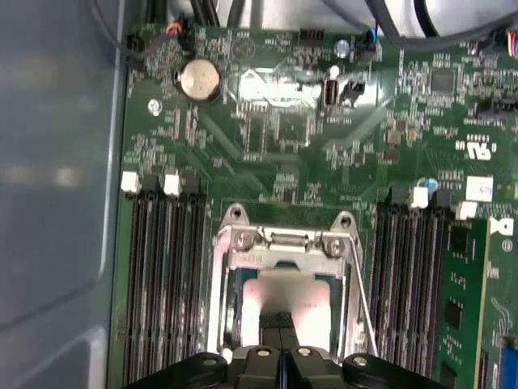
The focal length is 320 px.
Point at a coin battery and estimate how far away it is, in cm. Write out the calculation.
Position in the image: (199, 79)
Edges: (185, 65), (213, 93)
Apparent size = √((213 - 185)² + (93 - 65)²) = 40 px
Physical size ≈ 2.0 cm
Distance from the camera = focal length · physical size / apparent size = 320 · 2.0 / 40 = 16.0 cm
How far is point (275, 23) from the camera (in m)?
0.18
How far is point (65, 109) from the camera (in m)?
0.13
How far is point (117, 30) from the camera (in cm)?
15.8
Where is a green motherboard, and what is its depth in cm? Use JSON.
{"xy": [268, 154], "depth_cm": 16.5}
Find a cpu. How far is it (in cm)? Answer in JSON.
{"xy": [279, 290], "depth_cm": 15.6}
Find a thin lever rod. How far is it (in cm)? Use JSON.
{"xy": [362, 295], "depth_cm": 16.1}
